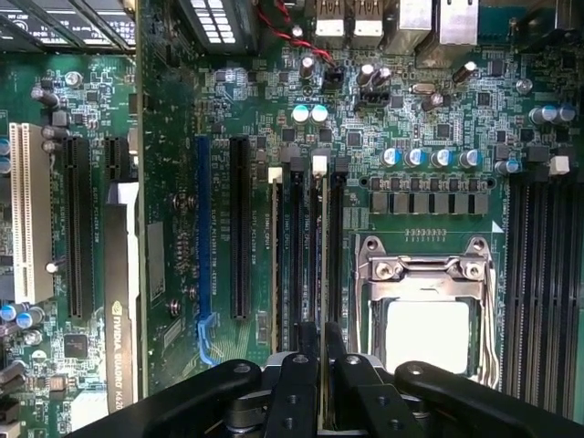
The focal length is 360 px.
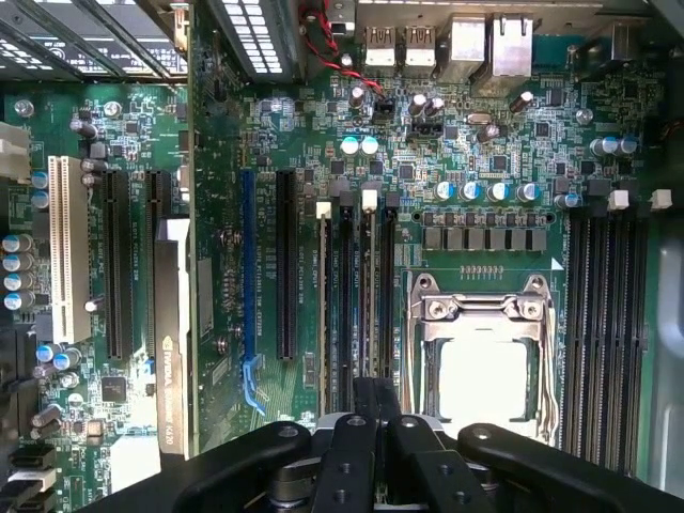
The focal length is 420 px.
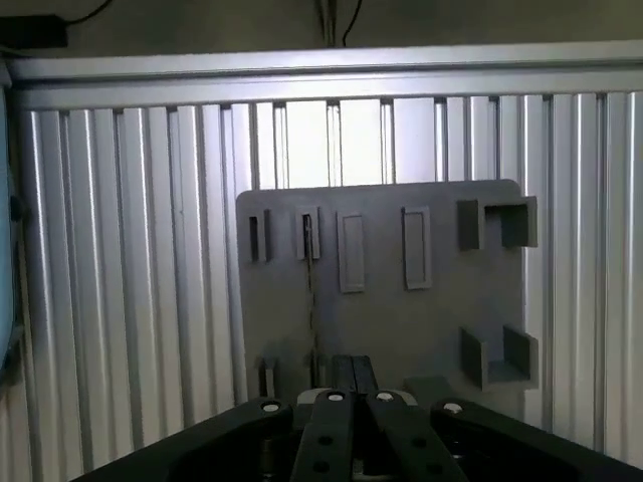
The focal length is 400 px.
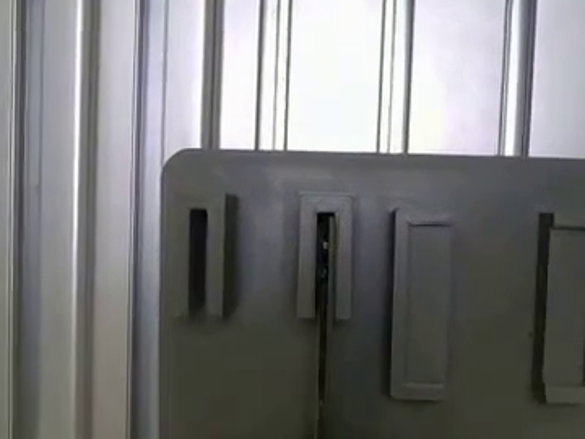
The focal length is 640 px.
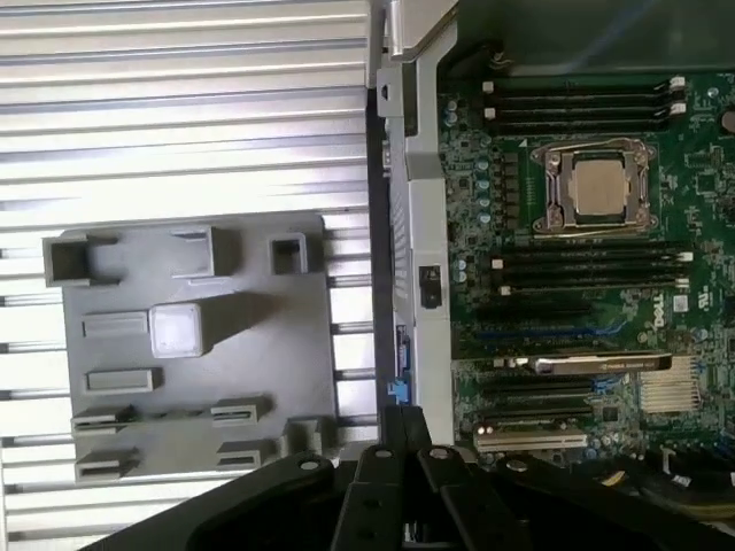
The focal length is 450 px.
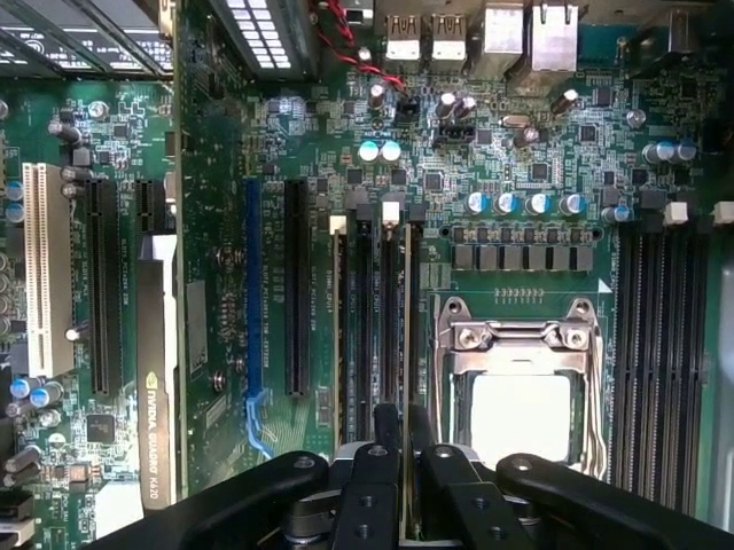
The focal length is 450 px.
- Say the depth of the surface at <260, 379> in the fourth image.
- roughly 0.200 metres
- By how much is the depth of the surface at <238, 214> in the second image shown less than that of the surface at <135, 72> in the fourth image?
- 0.029 metres
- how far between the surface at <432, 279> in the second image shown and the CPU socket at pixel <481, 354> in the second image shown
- roughly 0.043 metres
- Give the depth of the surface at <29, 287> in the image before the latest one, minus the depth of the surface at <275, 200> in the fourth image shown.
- 0.176 metres
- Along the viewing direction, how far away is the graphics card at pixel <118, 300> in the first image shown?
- roughly 0.116 metres
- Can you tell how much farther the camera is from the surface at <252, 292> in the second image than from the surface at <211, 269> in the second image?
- roughly 0.057 metres
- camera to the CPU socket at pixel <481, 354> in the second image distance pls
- roughly 0.204 metres
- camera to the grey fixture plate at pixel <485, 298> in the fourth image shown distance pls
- roughly 0.198 metres
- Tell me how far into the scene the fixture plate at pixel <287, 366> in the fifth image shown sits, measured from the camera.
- roughly 0.373 metres
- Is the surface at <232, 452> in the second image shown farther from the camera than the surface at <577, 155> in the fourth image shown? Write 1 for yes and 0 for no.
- 0
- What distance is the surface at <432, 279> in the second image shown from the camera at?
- roughly 0.206 metres
